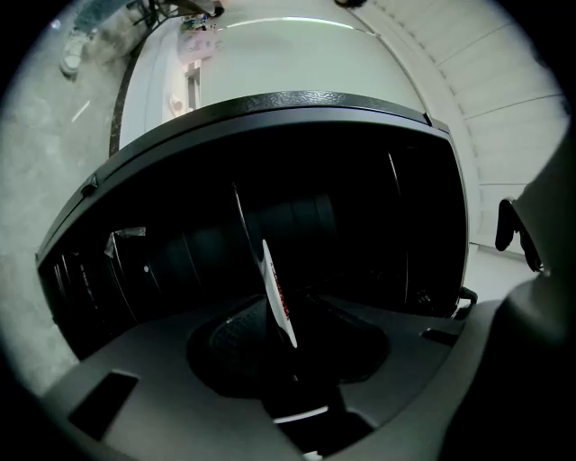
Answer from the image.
- In three-dimensional space, how far apart are the point at column 239, row 112 and the point at column 182, row 149?
- 5.5 cm
- What's the distance between the point at column 286, row 121 and the point at column 355, row 112?
- 7.7 cm
- How far apart, point to point, are the point at column 259, row 114 and the point at column 391, row 125?
- 14.9 cm
- which is nearer, the point at column 391, row 125 or the point at column 259, row 114
- the point at column 259, row 114
- Distance of the point at column 239, row 112 from the lens?
- 8.6 cm
